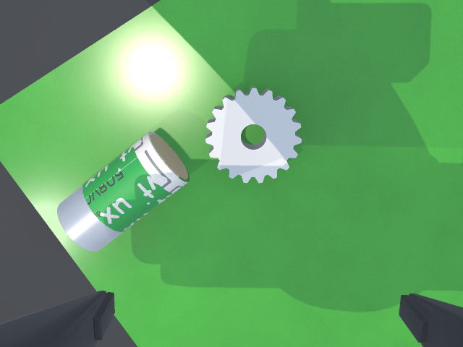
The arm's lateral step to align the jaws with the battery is 5cm to the left.
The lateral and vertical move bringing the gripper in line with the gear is 0cm to the right and 4cm up.
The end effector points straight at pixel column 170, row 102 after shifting 3cm to the left and 6cm up.
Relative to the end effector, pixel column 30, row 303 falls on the left.
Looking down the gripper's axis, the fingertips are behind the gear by 6cm.
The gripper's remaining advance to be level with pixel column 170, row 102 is 7cm.
